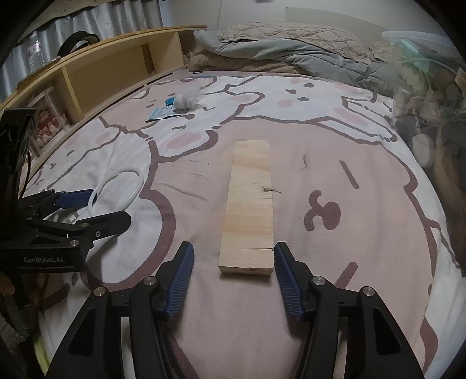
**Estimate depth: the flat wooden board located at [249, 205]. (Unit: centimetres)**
In this image, the depth of the flat wooden board located at [249, 205] is roughly 12.0 centimetres.

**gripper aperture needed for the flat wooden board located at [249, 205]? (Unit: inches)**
To fit around the flat wooden board located at [249, 205], the fingers should spread 1.2 inches.

